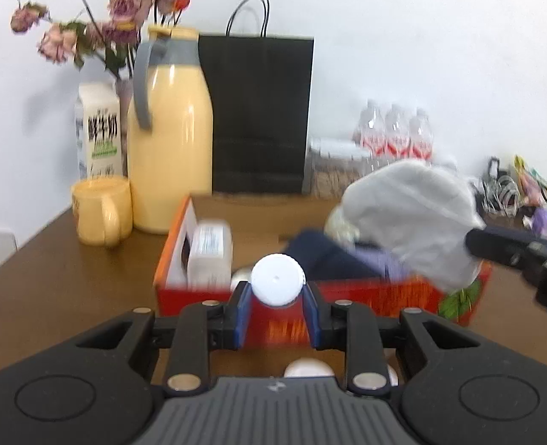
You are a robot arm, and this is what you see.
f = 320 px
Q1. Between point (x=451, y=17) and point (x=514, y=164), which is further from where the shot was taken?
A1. Point (x=514, y=164)

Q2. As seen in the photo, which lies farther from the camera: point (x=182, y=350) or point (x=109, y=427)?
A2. Point (x=182, y=350)

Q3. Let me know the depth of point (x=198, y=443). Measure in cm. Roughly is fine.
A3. 4 centimeters

